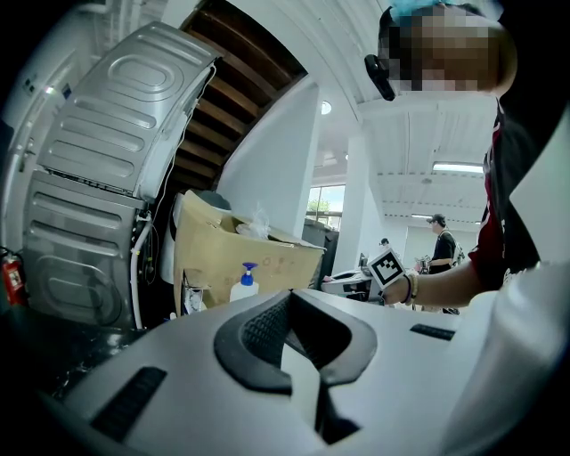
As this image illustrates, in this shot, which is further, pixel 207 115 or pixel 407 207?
pixel 407 207

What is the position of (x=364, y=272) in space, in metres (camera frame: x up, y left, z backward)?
(-0.108, -0.186, -0.281)

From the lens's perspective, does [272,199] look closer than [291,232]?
No

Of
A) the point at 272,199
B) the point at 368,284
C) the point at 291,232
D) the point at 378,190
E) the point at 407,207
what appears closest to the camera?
the point at 368,284

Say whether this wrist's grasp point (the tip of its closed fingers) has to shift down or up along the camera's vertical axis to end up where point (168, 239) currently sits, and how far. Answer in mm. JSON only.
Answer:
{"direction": "down", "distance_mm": 58}

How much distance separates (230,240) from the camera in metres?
0.33

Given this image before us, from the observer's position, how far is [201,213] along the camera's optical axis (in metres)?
0.69

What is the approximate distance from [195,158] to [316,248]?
2.01 meters

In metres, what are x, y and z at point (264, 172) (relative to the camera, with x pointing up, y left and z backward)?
(0.521, 0.208, -1.240)

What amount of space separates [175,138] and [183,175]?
5.217ft

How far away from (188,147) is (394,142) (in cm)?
307.3

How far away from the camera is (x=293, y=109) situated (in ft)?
3.83

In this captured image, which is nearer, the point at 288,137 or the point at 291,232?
the point at 291,232

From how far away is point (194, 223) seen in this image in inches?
13.21

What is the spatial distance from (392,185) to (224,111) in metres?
3.94

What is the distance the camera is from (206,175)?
1.76 meters

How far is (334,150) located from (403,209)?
3.84 metres

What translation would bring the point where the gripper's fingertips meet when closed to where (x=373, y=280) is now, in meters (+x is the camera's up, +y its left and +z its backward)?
(-0.064, -0.179, -0.135)

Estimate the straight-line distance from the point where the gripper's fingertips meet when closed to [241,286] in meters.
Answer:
0.24

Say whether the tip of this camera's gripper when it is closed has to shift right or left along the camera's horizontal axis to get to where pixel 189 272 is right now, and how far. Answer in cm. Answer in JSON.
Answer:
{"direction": "left", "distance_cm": 20.9}

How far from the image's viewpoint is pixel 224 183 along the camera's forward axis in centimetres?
191.3

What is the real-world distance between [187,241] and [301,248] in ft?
1.31

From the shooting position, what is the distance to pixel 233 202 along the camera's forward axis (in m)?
1.54

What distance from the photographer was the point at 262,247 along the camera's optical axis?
395mm

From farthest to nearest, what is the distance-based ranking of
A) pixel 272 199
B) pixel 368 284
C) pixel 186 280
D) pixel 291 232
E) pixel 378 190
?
1. pixel 378 190
2. pixel 272 199
3. pixel 291 232
4. pixel 368 284
5. pixel 186 280

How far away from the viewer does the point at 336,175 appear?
11.423 ft

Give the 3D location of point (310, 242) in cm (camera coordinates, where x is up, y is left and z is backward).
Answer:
(-15.9, -23.7, -126.0)
